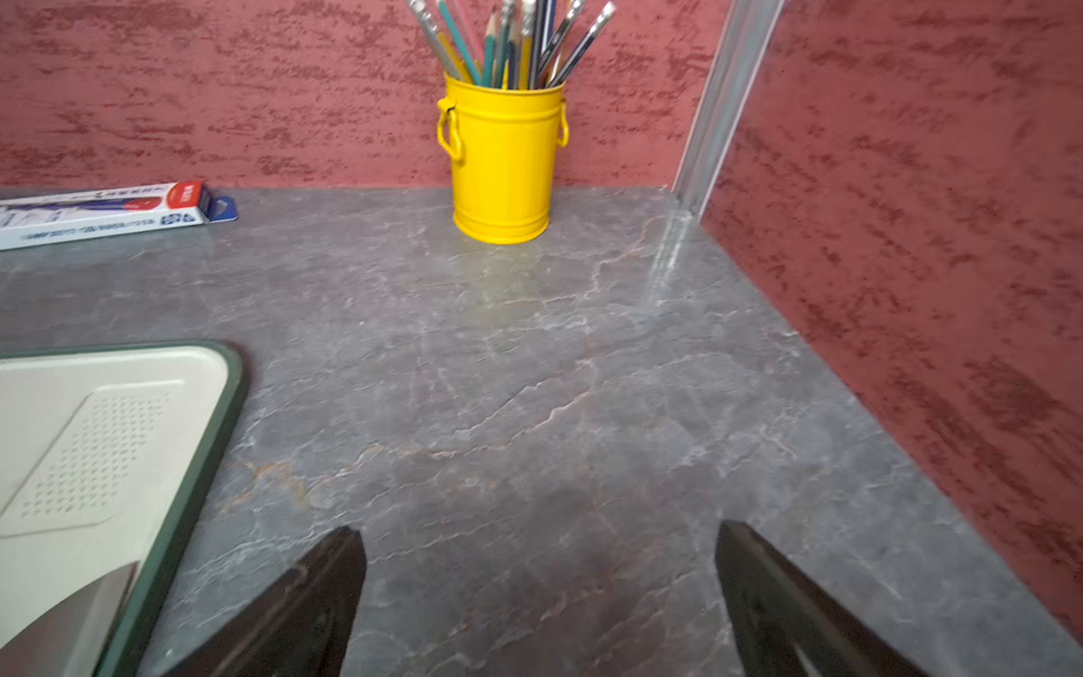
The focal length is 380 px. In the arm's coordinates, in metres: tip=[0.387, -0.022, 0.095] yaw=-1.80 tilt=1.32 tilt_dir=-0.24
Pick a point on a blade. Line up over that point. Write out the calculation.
Blade: at (88, 614)
Where the gripper would land: (525, 643)
Offset right in the picture ≈ -0.167 m
Offset up in the picture ≈ 0.003 m
Picture right, in the arm's axes = (cos(yaw), sin(yaw)) = (cos(-1.80), sin(-1.80)) = (-0.227, -0.974)
Picture up, in the arm's axes = (-sin(yaw), cos(yaw)) = (0.974, -0.227)
Move = offset right × picture right + offset up × picture up = -0.167 × (-0.227, -0.974) + 0.003 × (0.974, -0.227) = (0.041, 0.162) m
Target = tip + move = (0.387, -0.022) + (0.041, 0.162) = (0.428, 0.140) m
Distance to move = √(0.041² + 0.162²) = 0.167 m
Lined up already (within 0.02 m)? 0.167 ≥ 0.02, so no
